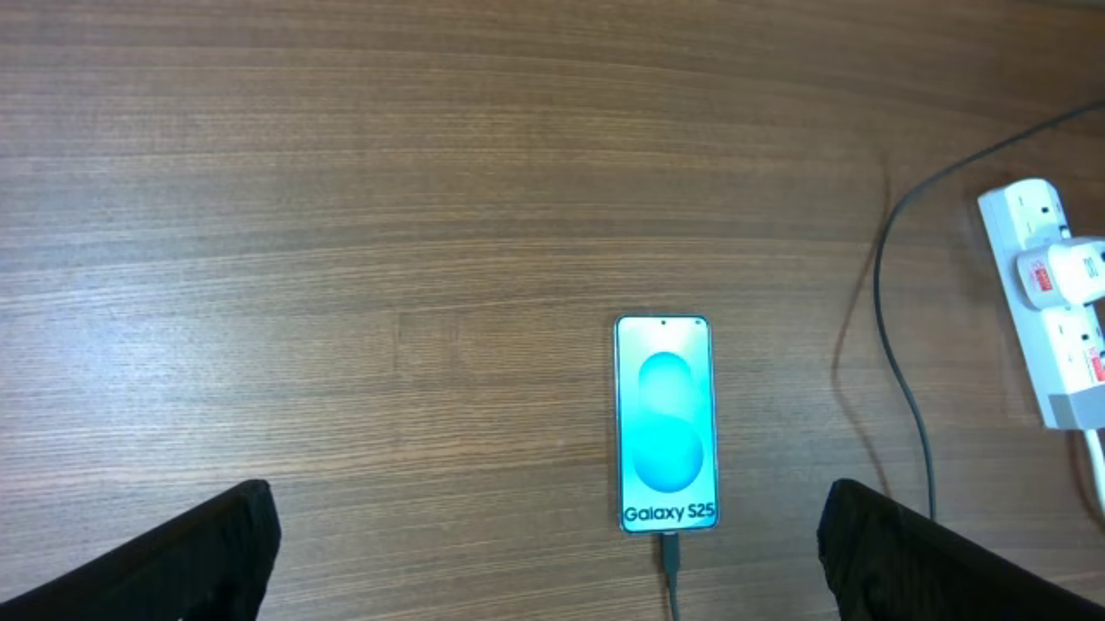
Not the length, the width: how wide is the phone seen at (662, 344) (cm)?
Best guess: 7.0 centimeters.
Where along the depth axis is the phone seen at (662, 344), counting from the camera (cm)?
The phone seen at (662, 344) sits about 39.2 centimeters away.
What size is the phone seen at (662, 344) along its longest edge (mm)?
It's 145 millimeters long.
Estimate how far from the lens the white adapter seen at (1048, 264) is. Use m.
I'd estimate 0.423 meters.
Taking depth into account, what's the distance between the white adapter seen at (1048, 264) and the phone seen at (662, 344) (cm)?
Best guess: 30.9 centimeters.
